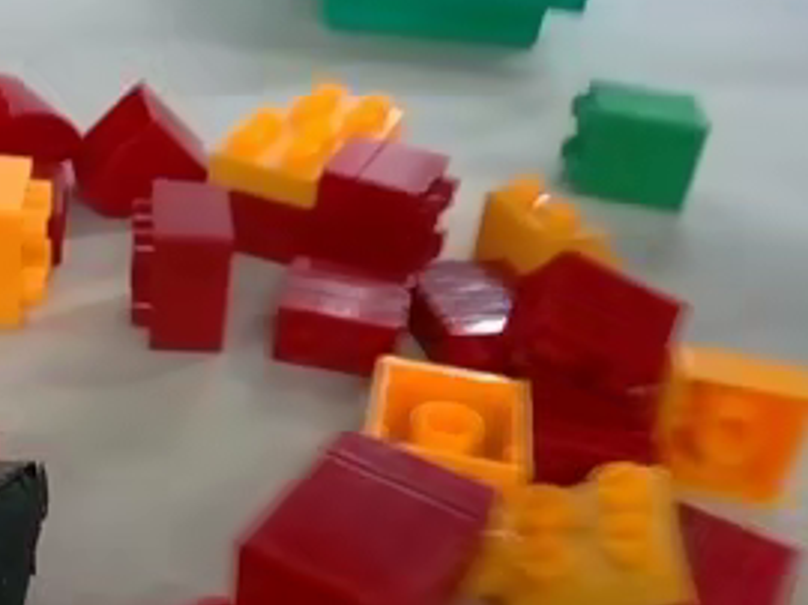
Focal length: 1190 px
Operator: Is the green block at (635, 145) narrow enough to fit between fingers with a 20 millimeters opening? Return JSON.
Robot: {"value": false}
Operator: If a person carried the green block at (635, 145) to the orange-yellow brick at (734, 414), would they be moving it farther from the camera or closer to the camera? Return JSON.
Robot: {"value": "closer"}
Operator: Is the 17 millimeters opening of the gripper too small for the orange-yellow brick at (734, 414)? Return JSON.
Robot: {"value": true}
